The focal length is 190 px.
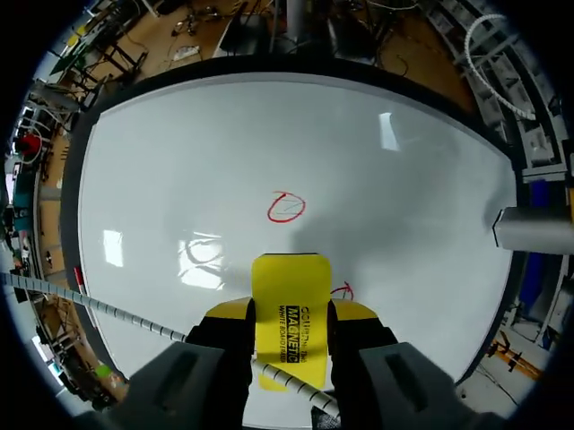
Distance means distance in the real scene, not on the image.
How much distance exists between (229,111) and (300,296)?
19.1 cm

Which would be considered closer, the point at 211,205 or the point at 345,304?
the point at 345,304

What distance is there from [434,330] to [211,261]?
0.32 m

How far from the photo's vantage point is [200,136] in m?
0.17

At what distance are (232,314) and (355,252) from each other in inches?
5.42

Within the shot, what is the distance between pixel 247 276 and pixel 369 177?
158 millimetres

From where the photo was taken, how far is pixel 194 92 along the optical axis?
172 millimetres

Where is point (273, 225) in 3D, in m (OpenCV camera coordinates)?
(-0.018, 0.006, 0.178)

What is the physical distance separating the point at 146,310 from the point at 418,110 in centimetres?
45.4

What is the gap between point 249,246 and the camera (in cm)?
17.9

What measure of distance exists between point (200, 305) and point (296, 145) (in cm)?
20.2

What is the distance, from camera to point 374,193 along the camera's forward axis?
178 mm

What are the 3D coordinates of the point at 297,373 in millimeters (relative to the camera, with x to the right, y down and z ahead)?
(4, 96, 90)

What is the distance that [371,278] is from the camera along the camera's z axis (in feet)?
0.59

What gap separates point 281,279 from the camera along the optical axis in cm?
10.0

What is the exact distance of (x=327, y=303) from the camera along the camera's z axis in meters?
0.10

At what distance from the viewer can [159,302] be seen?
180mm

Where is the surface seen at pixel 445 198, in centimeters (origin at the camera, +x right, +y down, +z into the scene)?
(19.4, -2.6, 17.9)

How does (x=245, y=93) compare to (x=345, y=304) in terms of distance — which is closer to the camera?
(x=345, y=304)

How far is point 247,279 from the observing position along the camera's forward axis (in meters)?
0.18
